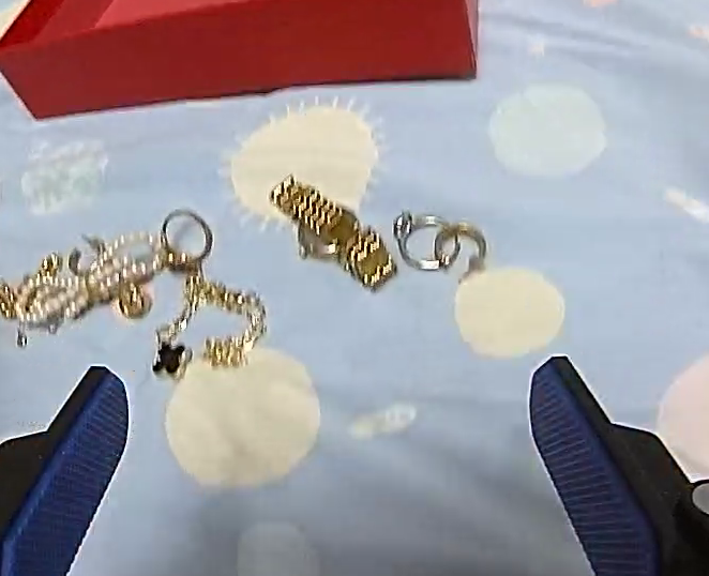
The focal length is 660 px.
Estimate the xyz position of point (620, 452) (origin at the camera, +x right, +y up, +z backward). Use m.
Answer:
(0.039, -0.025, -0.089)

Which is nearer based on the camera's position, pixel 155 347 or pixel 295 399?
pixel 295 399

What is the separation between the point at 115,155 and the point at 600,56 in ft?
0.72

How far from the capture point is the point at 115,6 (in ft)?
1.22

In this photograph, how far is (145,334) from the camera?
22.9cm

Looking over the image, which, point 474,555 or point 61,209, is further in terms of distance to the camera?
point 61,209

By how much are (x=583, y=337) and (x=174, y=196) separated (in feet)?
0.55

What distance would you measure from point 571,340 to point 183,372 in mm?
126

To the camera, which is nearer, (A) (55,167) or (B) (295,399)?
(B) (295,399)

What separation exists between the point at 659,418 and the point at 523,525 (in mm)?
49

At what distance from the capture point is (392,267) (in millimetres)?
221

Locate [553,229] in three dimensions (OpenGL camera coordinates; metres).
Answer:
(0.067, 0.018, -0.214)

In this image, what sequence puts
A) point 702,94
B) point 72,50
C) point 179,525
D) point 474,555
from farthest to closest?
point 72,50 > point 702,94 > point 179,525 > point 474,555

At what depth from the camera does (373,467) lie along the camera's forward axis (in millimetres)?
186

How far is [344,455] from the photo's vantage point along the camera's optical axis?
0.19m

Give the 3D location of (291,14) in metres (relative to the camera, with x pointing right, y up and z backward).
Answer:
(-0.024, 0.107, -0.243)

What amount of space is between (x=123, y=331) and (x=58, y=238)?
0.07m

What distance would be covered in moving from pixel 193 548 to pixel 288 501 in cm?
3.3

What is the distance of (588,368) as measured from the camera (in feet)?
0.61

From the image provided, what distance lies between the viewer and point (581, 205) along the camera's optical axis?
0.22 metres

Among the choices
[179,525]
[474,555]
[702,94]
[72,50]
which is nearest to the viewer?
[474,555]

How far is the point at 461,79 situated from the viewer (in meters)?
0.26

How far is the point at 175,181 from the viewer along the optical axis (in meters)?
0.27
